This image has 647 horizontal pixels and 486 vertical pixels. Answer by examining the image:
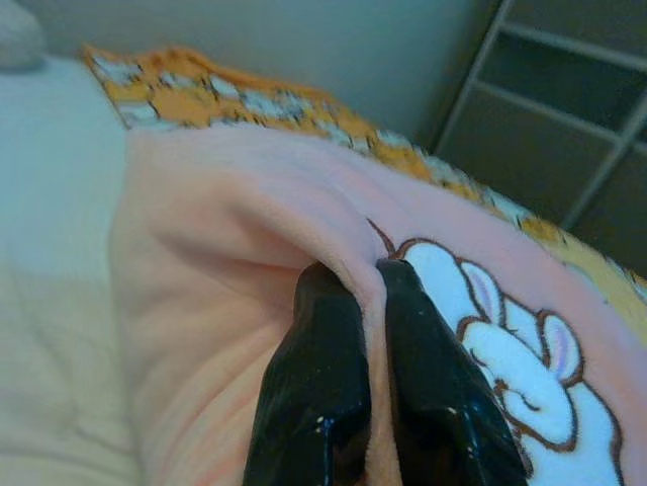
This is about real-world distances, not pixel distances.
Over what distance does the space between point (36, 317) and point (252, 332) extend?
0.310 meters

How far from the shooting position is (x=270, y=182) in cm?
11.2

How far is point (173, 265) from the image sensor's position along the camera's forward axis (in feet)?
0.444

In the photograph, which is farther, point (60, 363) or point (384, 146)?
point (384, 146)

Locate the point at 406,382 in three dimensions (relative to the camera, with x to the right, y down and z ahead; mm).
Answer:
(12, 21, 61)

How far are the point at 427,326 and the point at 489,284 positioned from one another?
82 millimetres

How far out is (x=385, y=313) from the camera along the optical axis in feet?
0.238

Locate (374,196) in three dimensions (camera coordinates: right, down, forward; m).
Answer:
(0.017, -0.016, 0.148)

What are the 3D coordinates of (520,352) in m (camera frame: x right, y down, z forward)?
(0.054, 0.031, 0.114)

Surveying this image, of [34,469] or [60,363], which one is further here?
[60,363]

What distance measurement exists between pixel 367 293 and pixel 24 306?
37.0 cm

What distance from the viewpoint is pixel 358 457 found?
60 millimetres

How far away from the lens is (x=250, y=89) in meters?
1.078

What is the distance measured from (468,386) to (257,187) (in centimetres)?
7.0

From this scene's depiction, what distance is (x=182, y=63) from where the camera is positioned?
1.020 meters

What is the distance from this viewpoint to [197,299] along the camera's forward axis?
4.97 inches

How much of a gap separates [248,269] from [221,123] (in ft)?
2.552

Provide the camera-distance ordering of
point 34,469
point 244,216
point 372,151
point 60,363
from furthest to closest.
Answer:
point 372,151
point 60,363
point 34,469
point 244,216

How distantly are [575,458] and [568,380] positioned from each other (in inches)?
1.03

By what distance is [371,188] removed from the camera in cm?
15.1

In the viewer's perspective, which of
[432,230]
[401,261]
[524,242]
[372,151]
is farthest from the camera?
[372,151]

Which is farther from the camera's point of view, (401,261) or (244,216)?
(244,216)

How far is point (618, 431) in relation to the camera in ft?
0.350
